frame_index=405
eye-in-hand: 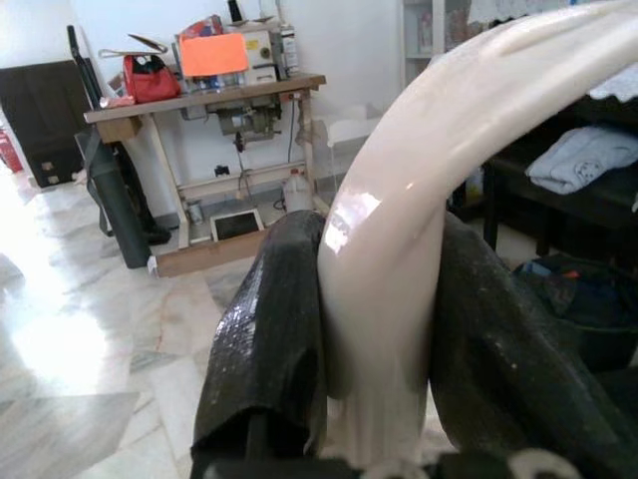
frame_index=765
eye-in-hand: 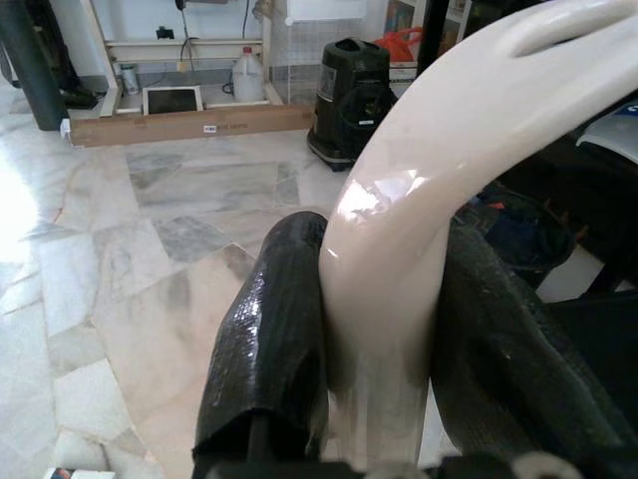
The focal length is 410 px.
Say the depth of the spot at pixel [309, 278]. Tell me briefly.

Looks like 6.5 centimeters.

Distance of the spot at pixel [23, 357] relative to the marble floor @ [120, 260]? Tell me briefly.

Looks like 31.1 centimeters.

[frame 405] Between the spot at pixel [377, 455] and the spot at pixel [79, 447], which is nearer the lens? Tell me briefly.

the spot at pixel [377, 455]

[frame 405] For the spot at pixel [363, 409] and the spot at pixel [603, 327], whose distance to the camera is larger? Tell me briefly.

The spot at pixel [603, 327] sits farther back.

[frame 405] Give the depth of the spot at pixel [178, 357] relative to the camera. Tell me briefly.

126.0 centimeters from the camera.

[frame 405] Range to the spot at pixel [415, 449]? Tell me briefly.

The depth is 8.1 centimeters.

